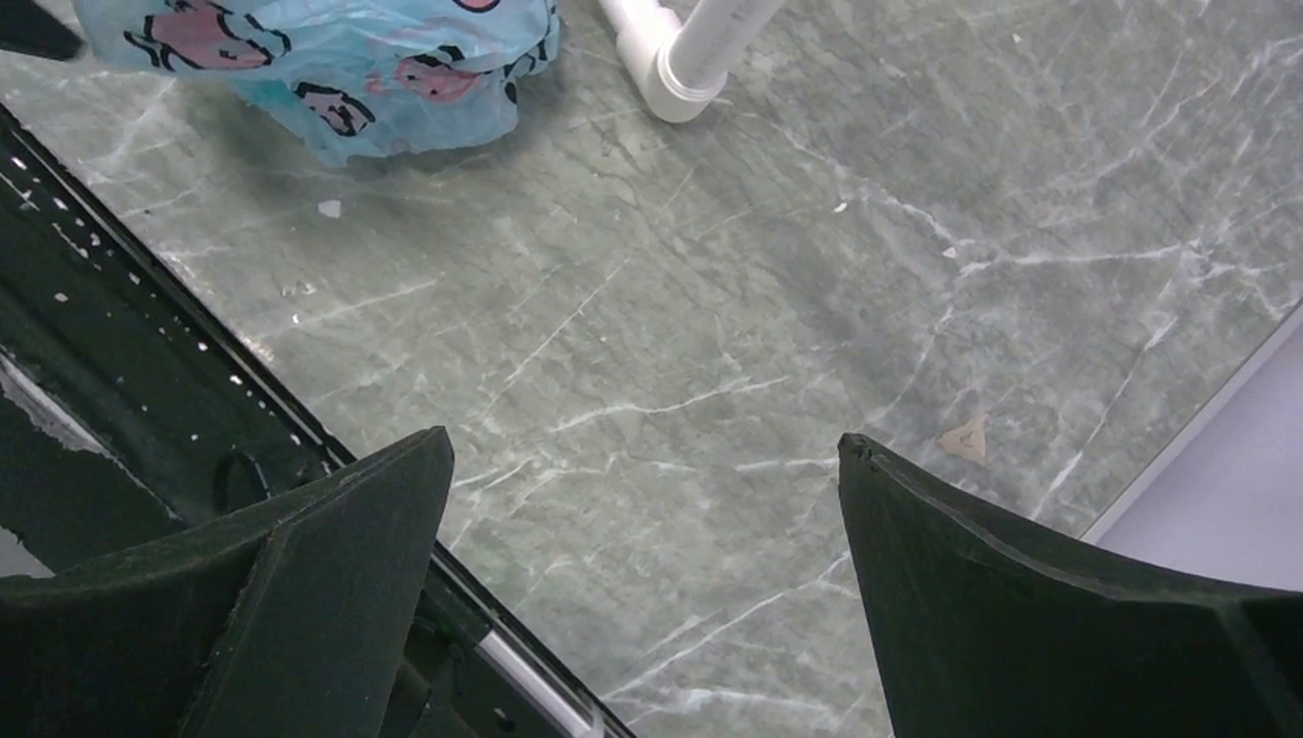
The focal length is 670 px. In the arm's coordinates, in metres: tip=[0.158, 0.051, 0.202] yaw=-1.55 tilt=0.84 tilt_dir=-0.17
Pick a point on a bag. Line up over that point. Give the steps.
Bag: pixel (381, 76)
Spot straight below the gripper: (577, 384)
Error right in the picture ≈ -0.078 m
Error up in the picture ≈ 0.126 m
Picture right, in the arm's axes = (cos(yaw), sin(yaw)) = (cos(-1.55), sin(-1.55)) = (0.021, -1.000)
Picture up, in the arm's axes = (-sin(yaw), cos(yaw)) = (1.000, 0.021)
Move = error right × picture right + error up × picture up = -0.078 × (0.021, -1.000) + 0.126 × (1.000, 0.021) = (0.124, 0.081) m
Goal = tip + move = (0.158, 0.051) + (0.124, 0.081) = (0.282, 0.132) m
Distance to move = √(0.124² + 0.081²) = 0.148 m
Lined up before moving (within 0.02 m)? 0.148 ≥ 0.02, so no
